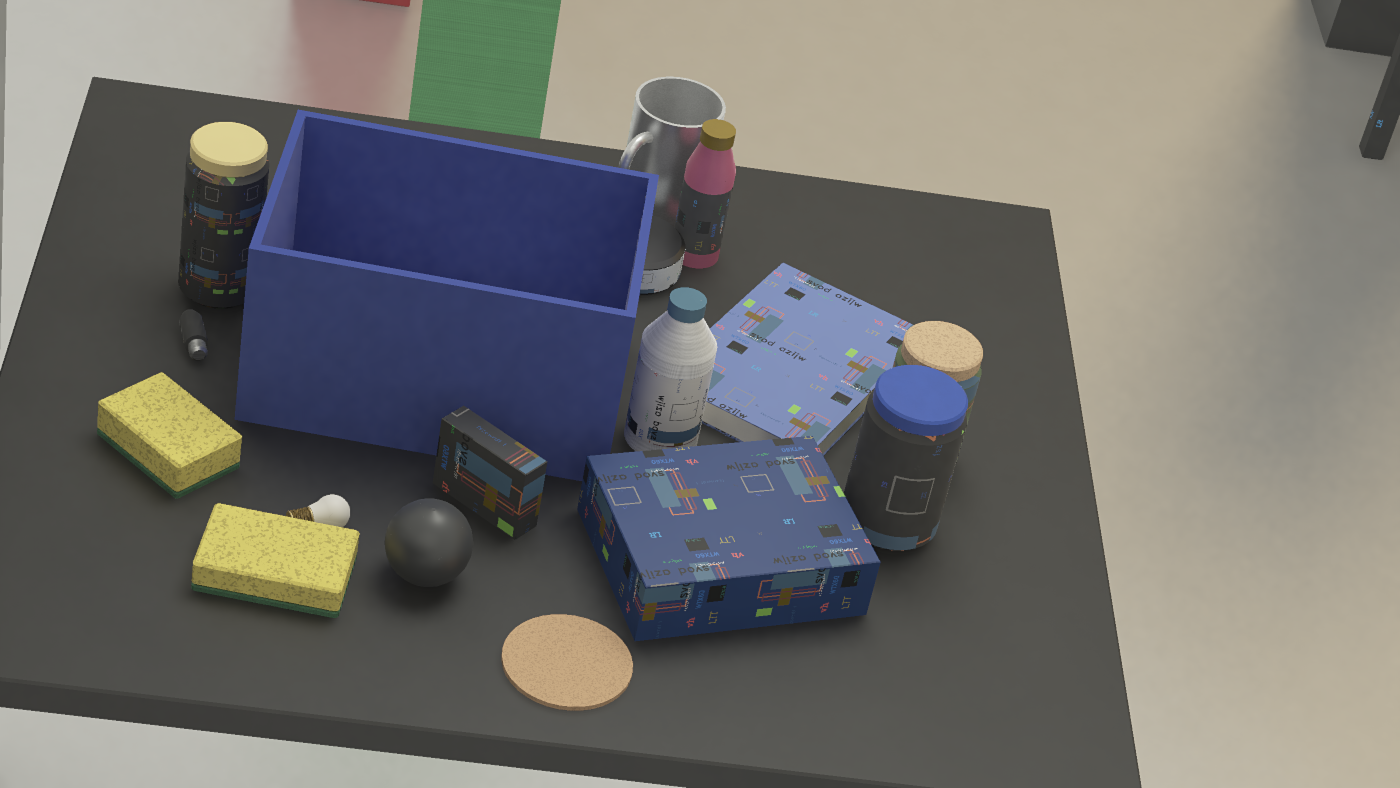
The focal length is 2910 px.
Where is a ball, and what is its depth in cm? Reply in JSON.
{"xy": [428, 542], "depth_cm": 216.8}
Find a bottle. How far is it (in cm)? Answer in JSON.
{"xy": [672, 376], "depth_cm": 232.2}
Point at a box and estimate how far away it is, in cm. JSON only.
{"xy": [489, 472], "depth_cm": 225.5}
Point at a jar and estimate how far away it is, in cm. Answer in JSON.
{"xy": [906, 455], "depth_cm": 226.7}
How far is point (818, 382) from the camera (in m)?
2.452
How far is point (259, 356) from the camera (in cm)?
228.8
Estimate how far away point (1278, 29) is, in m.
4.966
